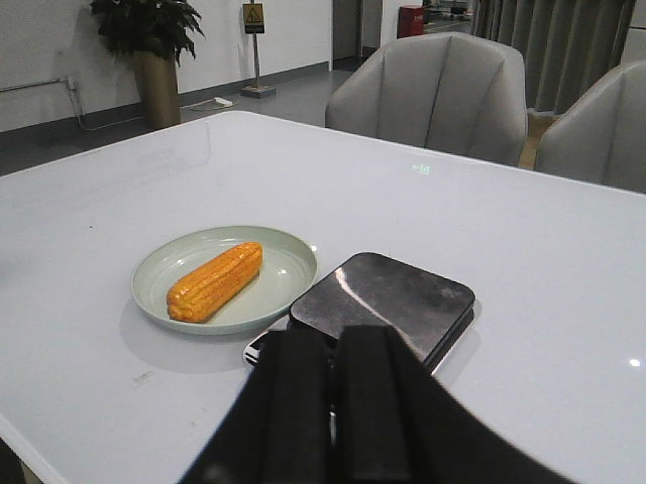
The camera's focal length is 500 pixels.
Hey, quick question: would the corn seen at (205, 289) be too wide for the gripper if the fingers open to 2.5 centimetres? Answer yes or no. Yes.
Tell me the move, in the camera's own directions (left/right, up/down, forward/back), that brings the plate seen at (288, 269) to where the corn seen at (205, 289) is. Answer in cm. 7.4 centimetres left / 1.2 centimetres down / 8.8 centimetres back.
